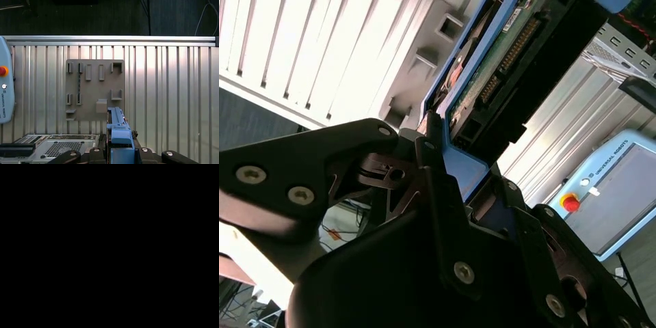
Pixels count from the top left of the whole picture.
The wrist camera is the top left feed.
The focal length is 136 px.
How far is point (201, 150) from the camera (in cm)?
49.0
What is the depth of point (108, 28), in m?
1.291
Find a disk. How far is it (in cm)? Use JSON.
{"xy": [119, 131], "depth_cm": 13.0}
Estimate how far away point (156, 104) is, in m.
0.488
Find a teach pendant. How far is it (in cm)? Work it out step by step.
Location: (5, 92)
Opposite edges: (7, 43), (7, 122)
Span in pixels = 122 - 43 = 79 px
True span ~ 26.2 cm
Depth = focal length * true span / span in pixels = 136 * 26.2 / 79 = 45.1 cm
